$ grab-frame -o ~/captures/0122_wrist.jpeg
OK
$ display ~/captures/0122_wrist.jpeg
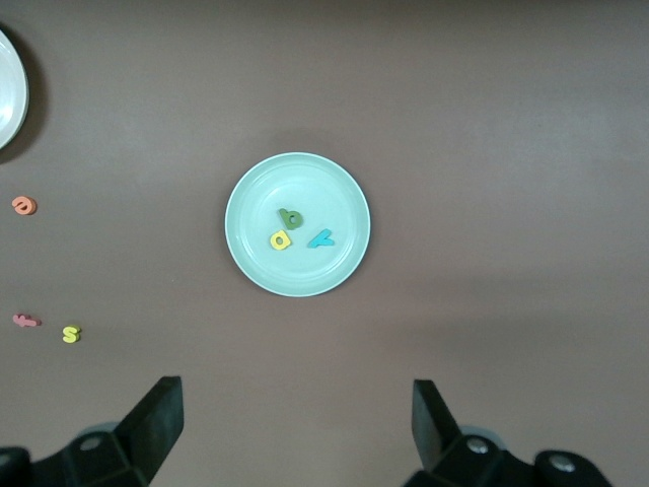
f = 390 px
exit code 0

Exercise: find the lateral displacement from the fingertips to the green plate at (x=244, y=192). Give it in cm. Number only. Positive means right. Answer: -9.9
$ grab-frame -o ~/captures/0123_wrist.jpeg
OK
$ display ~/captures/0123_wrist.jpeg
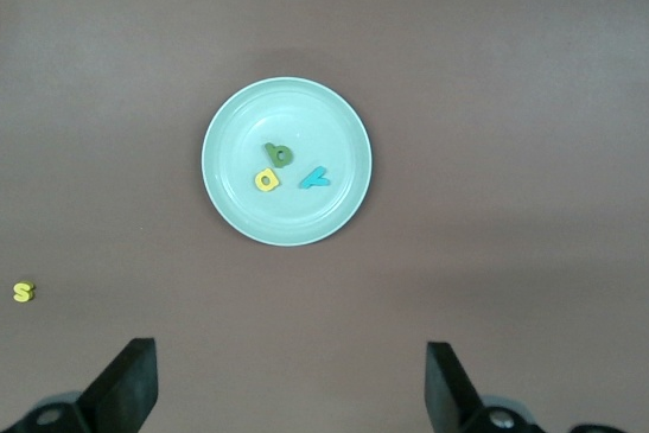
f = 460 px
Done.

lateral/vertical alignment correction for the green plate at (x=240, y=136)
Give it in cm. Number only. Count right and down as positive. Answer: -8.8, -7.3
